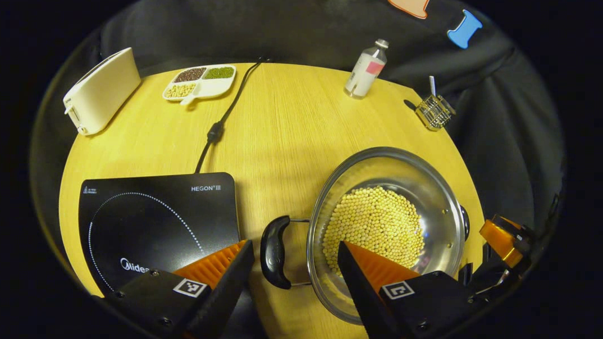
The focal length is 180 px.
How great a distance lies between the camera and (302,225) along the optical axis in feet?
0.737

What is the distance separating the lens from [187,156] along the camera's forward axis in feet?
0.786

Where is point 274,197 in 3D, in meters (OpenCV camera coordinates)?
(-0.036, 0.043, 0.237)

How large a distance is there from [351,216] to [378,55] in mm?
367

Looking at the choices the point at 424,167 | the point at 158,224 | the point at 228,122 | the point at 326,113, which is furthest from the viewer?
the point at 326,113

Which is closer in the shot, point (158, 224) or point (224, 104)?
point (158, 224)

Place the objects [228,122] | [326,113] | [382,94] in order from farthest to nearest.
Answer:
[382,94] > [326,113] > [228,122]

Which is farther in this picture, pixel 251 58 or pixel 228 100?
pixel 251 58

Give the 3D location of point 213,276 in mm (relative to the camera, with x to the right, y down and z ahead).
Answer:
(-54, 75, 82)

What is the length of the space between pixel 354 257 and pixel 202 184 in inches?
6.69

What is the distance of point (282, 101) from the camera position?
346 mm

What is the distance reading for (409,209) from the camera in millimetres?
246

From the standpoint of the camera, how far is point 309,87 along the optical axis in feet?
1.294

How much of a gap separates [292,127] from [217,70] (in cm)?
27.9

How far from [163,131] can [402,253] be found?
18.29 inches

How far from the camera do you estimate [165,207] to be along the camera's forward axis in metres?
0.151

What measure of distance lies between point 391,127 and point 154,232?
0.478 meters

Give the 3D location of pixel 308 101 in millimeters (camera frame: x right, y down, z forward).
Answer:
(16, -165, 362)

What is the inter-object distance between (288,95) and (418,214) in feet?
1.202

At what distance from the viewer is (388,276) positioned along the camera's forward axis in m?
0.084

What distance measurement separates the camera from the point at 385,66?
1.495 feet

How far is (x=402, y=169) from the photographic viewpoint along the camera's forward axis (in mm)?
237

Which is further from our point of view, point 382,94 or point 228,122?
point 382,94
